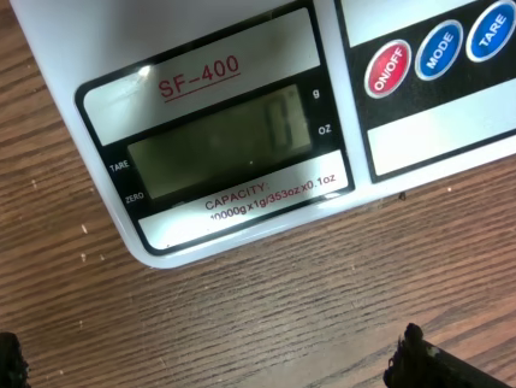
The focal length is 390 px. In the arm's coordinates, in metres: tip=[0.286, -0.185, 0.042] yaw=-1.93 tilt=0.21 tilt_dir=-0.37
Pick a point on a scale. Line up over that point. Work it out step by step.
Scale: at (264, 112)
Where the gripper would land: (213, 274)
Offset right in the image: about 0.014 m
Offset up in the image: about 0.057 m
Image right, in the arm's axes = (cos(yaw), sin(yaw)) = (cos(-1.93), sin(-1.93)) = (-0.352, -0.936)
Image up, in the arm's axes = (-sin(yaw), cos(yaw)) = (0.936, -0.352)
Move = offset right * image right + offset up * image up = 0.014 * (-0.352, -0.936) + 0.057 * (0.936, -0.352) = (0.048, -0.033) m
New position = tip + move = (0.286, -0.185) + (0.048, -0.033) = (0.334, -0.218) m
Length of the move = sqrt(0.048^2 + (-0.033)^2) = 0.058 m
Lined up before the move (within 0.02 m)? 0.058 >= 0.02, so no
